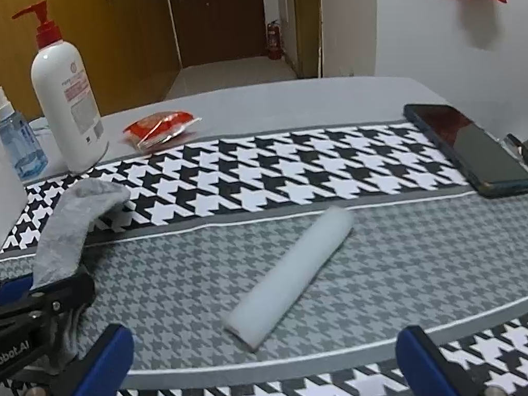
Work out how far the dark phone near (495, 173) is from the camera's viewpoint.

about 22.1 cm

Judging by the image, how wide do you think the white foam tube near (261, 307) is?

about 2.1 cm

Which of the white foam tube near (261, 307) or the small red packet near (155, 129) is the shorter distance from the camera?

the white foam tube

